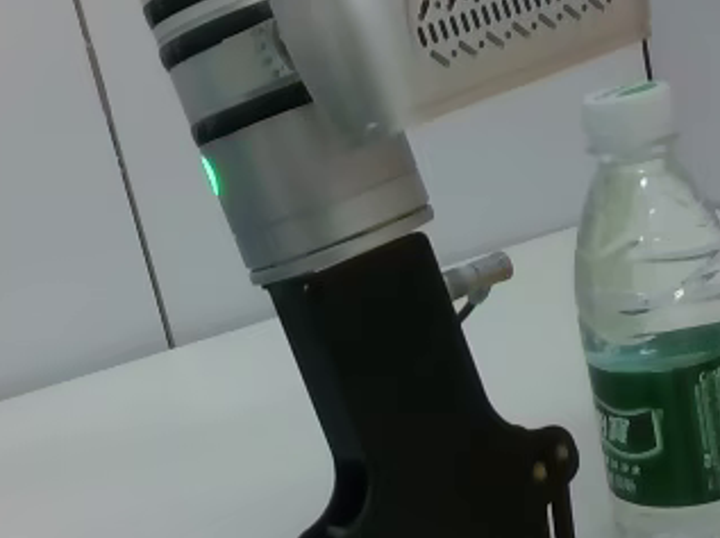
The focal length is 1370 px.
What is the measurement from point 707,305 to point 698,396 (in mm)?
33

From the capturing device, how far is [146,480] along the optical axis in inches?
28.82

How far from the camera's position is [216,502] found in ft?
2.233

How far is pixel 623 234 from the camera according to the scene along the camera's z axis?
490 mm

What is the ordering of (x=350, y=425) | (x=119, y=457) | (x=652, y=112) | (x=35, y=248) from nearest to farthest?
(x=350, y=425) < (x=652, y=112) < (x=119, y=457) < (x=35, y=248)

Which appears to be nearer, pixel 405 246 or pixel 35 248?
pixel 405 246

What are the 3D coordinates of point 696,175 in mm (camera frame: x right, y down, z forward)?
(254, -70, 1033)

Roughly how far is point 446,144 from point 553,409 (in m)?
0.343

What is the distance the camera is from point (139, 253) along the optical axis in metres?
0.948

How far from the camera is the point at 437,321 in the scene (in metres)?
0.380

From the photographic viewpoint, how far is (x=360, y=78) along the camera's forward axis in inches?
13.35

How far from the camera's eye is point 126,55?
0.918 m

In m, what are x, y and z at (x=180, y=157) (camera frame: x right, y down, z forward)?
(-0.122, -0.076, 0.944)

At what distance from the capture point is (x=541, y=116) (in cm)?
102.5

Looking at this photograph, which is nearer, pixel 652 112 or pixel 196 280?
pixel 652 112

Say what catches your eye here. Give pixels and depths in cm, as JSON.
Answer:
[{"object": "bottle", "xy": [671, 375], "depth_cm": 49.2}]

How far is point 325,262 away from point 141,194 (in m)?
0.589

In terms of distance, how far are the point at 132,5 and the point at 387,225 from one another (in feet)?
1.918
